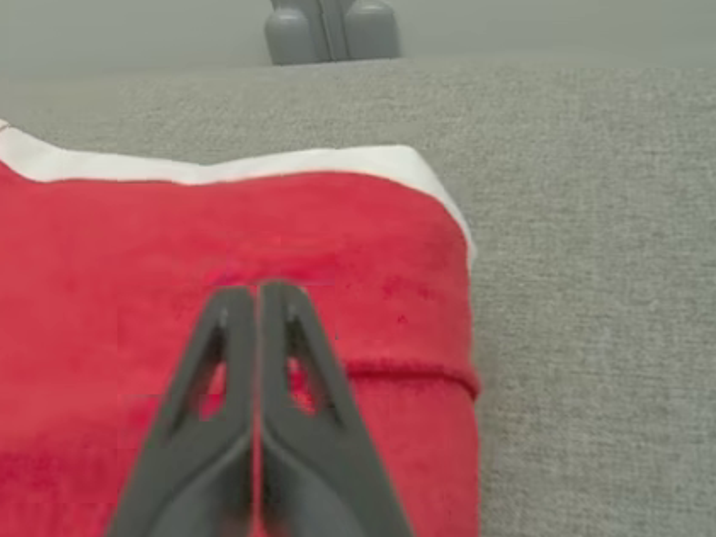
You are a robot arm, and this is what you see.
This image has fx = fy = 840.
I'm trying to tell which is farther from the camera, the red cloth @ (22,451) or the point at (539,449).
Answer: I think the point at (539,449).
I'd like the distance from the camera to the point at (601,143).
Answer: The point at (601,143) sits about 27.7 centimeters away.
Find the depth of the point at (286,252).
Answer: Maybe 17.5 centimeters.
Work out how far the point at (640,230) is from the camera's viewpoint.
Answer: About 24.1 centimeters.
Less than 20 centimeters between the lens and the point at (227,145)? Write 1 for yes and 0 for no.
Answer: 0
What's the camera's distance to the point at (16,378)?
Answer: 15.7 centimeters from the camera.
